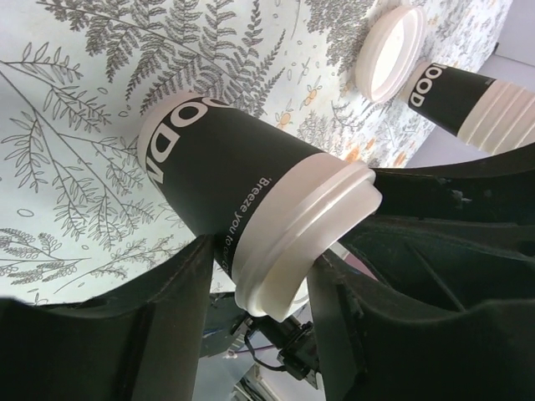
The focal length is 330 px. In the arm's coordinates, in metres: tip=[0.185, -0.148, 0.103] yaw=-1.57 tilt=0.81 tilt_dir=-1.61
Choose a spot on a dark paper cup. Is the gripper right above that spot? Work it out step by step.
Dark paper cup: pixel (277, 200)
Where the gripper would land: (143, 147)
Error right in the image ~ 0.003 m
Error up in the image ~ 0.034 m (as if seen from straight overhead; perspective puts the point's pixel below the landing spot)
Image right, in the arm's axes = (cos(yaw), sin(yaw)) = (cos(-1.57), sin(-1.57)) = (0.001, -1.000)
Image up, in the arm's axes = (-sin(yaw), cos(yaw)) = (1.000, 0.001)
Move = error right * image right + error up * image up = 0.003 * (0.001, -1.000) + 0.034 * (1.000, 0.001) = (0.034, -0.003) m
Goal = tip + move = (0.185, -0.148) + (0.034, -0.003) = (0.219, -0.151) m
Distance to move = sqrt(0.034**2 + (-0.003)**2) = 0.034 m
Lined up (within 0.02 m)? 0.034 >= 0.02, so no
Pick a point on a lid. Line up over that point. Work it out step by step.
Lid: pixel (393, 62)
Where the gripper would land: (143, 147)
Error right in the image ~ 0.285 m
Error up in the image ~ -0.053 m (as if seen from straight overhead; perspective puts the point's pixel above the landing spot)
Image right, in the arm's axes = (cos(yaw), sin(yaw)) = (cos(-1.57), sin(-1.57)) = (0.001, -1.000)
Image up, in the arm's axes = (-sin(yaw), cos(yaw)) = (1.000, 0.001)
Move = error right * image right + error up * image up = 0.285 * (0.001, -1.000) + (-0.053) * (1.000, 0.001) = (-0.053, -0.285) m
Goal = tip + move = (0.185, -0.148) + (-0.053, -0.285) = (0.132, -0.433) m
Distance to move = sqrt((-0.053)**2 + (-0.285)**2) = 0.290 m
Already lined up (within 0.02 m)? 0.290 >= 0.02, so no
